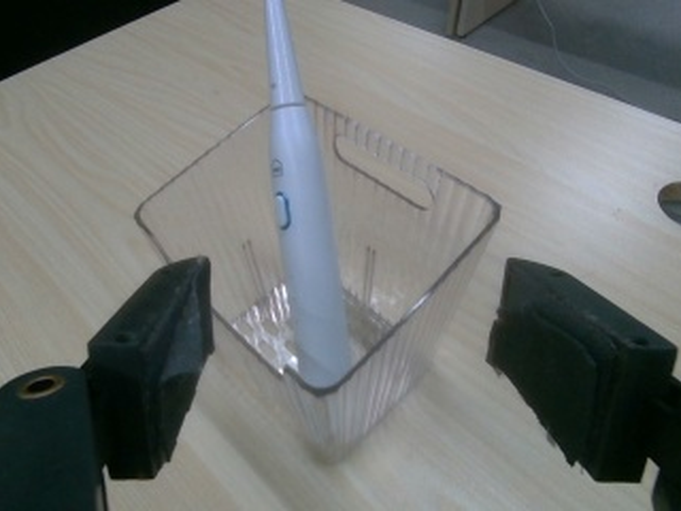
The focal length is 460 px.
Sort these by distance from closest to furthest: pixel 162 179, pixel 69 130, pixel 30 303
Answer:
1. pixel 30 303
2. pixel 162 179
3. pixel 69 130

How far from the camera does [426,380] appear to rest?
9.73 inches

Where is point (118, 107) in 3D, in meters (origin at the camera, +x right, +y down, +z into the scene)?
(-0.199, -0.132, 0.401)

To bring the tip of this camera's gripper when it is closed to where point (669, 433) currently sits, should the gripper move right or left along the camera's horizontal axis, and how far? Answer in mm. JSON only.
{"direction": "right", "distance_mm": 44}

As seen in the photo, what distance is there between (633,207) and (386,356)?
25.9cm

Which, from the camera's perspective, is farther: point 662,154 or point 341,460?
point 662,154

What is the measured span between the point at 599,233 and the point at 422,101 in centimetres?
17.7

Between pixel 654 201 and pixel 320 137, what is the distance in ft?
0.823

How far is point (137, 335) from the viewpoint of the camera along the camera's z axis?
0.216 feet

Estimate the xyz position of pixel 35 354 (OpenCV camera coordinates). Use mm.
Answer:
(-176, 57, 254)

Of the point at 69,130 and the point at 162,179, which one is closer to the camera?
the point at 162,179

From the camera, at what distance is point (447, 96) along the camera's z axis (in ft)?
1.315

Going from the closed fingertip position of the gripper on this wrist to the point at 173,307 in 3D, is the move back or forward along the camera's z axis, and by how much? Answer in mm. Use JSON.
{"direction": "back", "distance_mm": 37}

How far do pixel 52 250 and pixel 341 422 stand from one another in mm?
247

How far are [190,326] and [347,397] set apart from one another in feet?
0.243

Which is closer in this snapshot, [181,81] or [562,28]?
[181,81]

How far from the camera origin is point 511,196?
32.8cm

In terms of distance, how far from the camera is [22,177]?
345 mm

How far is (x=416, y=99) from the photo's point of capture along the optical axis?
1.312 feet

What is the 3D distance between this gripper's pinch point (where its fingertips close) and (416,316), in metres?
0.042

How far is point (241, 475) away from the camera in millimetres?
217

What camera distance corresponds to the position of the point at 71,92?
1.366ft

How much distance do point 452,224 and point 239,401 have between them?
14.2 cm

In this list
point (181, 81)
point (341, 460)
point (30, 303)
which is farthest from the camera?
point (181, 81)

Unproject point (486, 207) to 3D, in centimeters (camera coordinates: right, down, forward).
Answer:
(5.0, -1.6, 16.2)

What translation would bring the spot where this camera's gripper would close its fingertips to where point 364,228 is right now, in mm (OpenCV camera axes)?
(10, -19, 113)

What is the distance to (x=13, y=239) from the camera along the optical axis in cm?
30.7
